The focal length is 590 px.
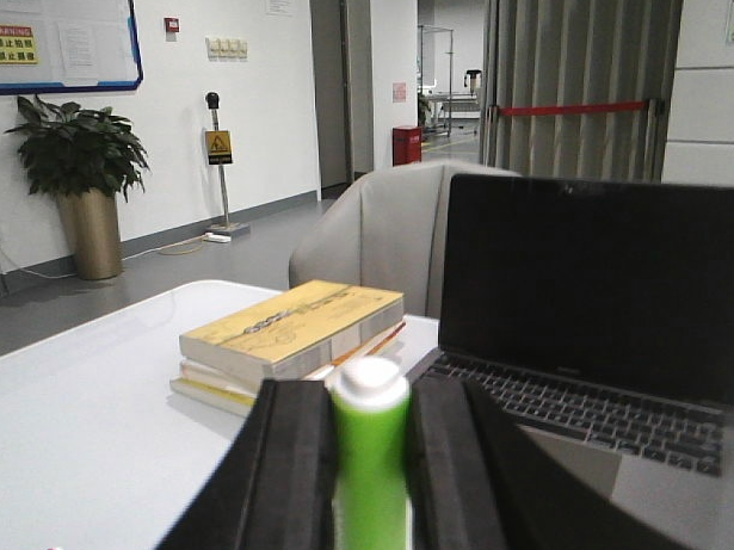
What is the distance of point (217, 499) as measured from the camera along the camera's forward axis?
81mm

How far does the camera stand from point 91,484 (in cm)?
48.6

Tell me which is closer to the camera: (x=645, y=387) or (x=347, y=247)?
(x=645, y=387)

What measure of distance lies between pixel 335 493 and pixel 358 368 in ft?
0.079

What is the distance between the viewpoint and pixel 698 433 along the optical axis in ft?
1.678

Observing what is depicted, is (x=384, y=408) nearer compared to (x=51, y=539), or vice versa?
(x=384, y=408)

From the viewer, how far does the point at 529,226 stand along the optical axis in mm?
605

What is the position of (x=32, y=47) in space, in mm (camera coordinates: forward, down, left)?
(3116, -1214, 1780)

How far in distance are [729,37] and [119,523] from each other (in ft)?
9.379

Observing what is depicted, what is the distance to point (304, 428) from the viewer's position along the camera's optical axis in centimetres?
9.6

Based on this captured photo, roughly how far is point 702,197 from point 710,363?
0.151 metres

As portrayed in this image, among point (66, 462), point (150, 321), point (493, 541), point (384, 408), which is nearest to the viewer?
point (493, 541)

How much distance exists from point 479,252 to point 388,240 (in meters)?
0.462

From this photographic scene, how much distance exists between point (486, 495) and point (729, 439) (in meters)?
0.519

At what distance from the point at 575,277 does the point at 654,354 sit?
0.331 feet

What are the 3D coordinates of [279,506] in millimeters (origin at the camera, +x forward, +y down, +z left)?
(80, 31, 12)

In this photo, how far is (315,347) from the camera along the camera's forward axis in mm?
570

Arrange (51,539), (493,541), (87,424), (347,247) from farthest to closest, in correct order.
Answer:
1. (347,247)
2. (87,424)
3. (51,539)
4. (493,541)

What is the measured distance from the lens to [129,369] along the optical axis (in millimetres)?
683

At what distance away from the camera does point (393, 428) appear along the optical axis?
0.342ft

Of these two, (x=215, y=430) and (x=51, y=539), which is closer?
(x=51, y=539)

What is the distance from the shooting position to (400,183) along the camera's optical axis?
108.5 centimetres

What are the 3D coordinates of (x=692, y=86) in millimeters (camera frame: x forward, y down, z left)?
(2577, -819, -1413)
